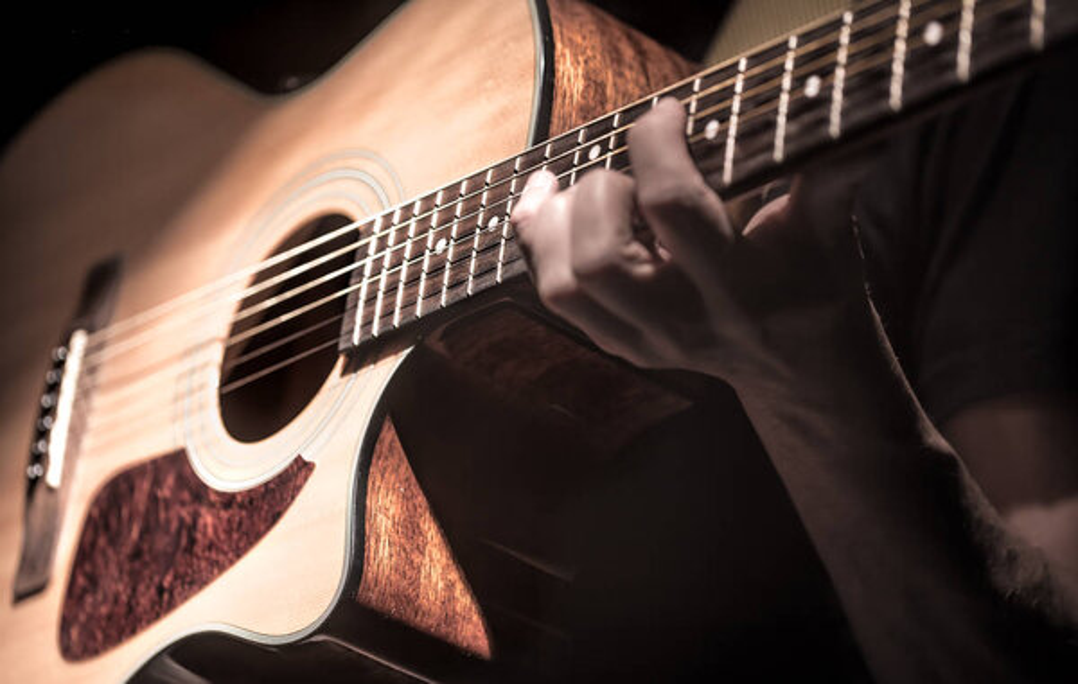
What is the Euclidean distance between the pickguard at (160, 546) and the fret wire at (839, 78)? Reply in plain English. Between the pickguard at (160, 546) and the fret wire at (839, 78), the distance is 37.7 cm.
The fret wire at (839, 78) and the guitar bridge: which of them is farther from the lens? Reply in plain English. Of the fret wire at (839, 78) and the guitar bridge, the camera is farther from the guitar bridge.
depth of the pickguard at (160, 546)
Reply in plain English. The pickguard at (160, 546) sits 74.4 cm from the camera.
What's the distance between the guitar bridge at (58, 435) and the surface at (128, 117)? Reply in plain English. Straight-line distance, the guitar bridge at (58, 435) to the surface at (128, 117): 21.6 cm.
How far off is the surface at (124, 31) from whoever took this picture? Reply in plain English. In camera coordinates, the surface at (124, 31) has a depth of 106.3 cm.
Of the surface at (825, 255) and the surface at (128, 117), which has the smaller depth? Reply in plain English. Between the surface at (128, 117) and the surface at (825, 255), the nearer to the camera turns out to be the surface at (825, 255).
